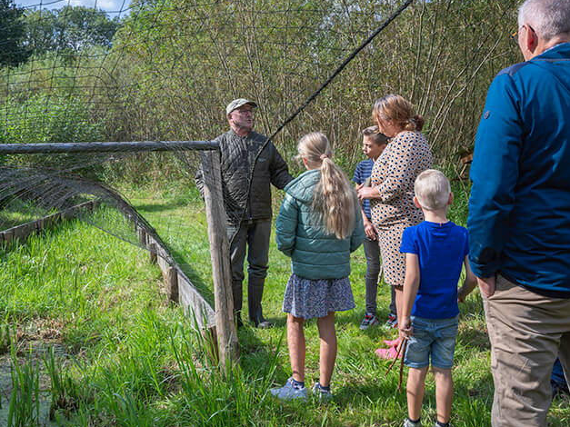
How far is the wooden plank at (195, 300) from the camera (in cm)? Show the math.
Opposite edges: (177, 276), (216, 323)
True size ≈ 39.1 cm
Size in pixels = √((216 - 177)² + (323 - 276)²) = 61 px
Focal length ≈ 530 px
Distance from the camera = focal length × true size / size in pixels = 530 × 39.1 / 61 = 339.7 cm
